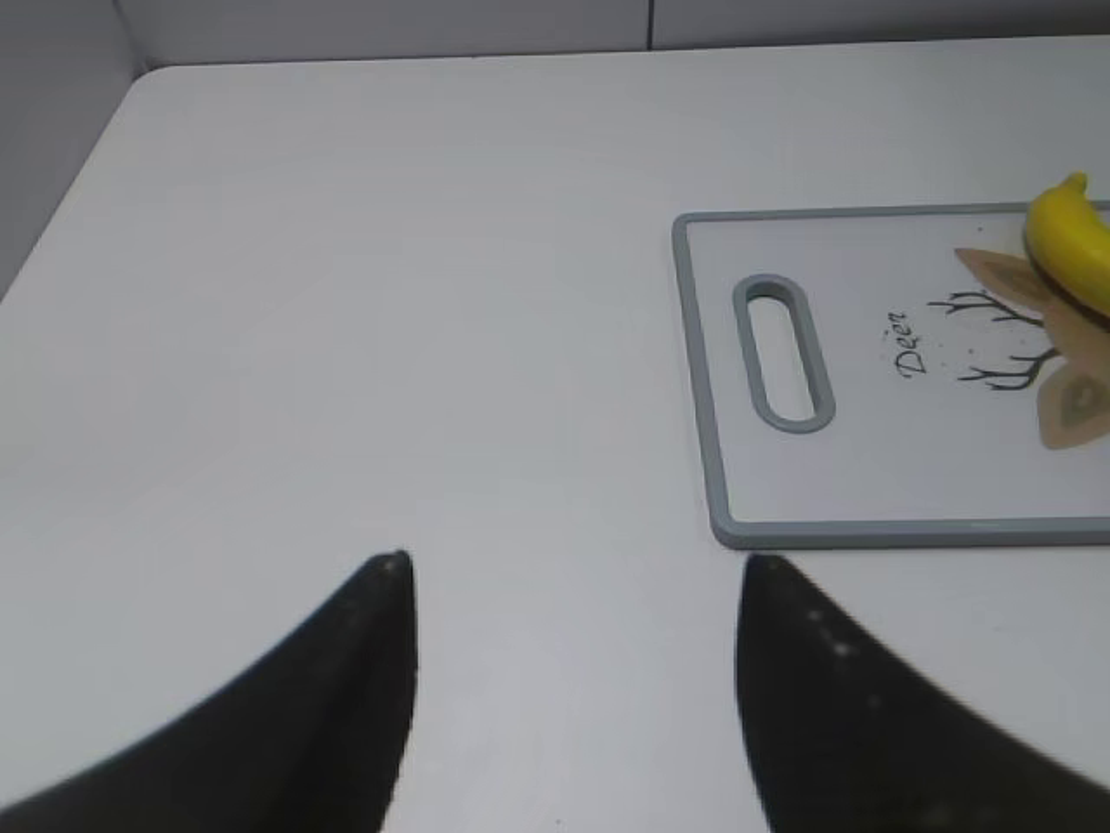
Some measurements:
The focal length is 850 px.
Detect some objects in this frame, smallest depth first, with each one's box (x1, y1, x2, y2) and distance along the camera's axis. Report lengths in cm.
- white cutting board: [675, 207, 1110, 548], 41.7 cm
- yellow banana: [1025, 172, 1110, 316], 45.1 cm

